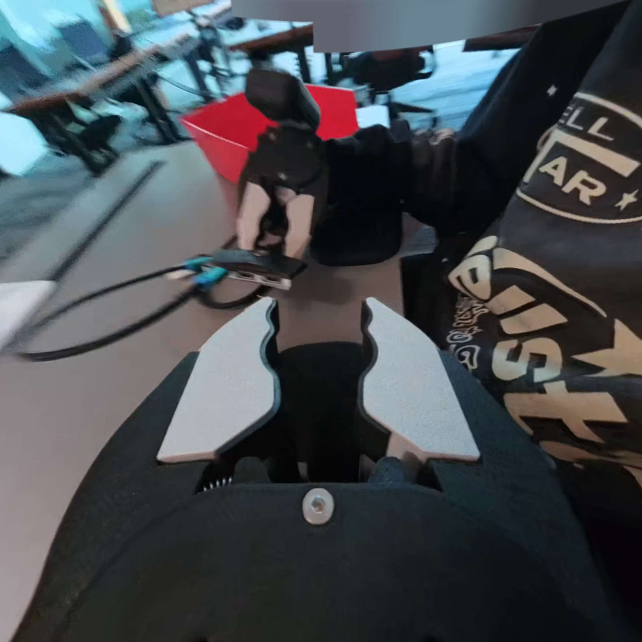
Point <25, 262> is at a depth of 21 inches.
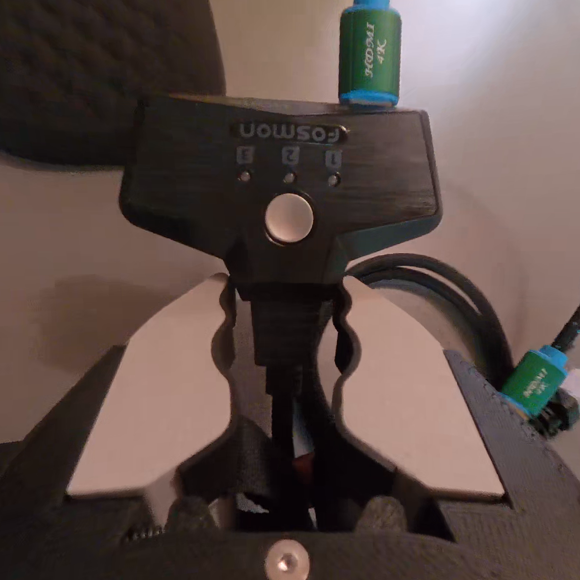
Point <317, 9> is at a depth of 11 inches.
